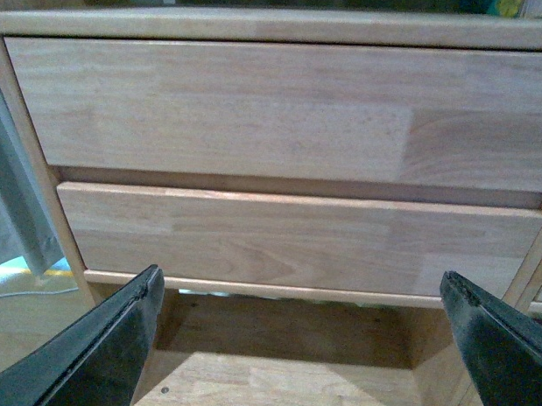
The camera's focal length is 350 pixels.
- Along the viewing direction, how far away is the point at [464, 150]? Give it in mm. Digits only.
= 339
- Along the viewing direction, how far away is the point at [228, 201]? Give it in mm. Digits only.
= 394
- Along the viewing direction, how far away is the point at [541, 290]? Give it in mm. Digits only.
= 423
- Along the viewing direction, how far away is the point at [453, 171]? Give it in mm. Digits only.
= 352
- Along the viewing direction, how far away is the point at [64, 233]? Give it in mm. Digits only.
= 440
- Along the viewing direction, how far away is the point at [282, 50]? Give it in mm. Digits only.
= 312
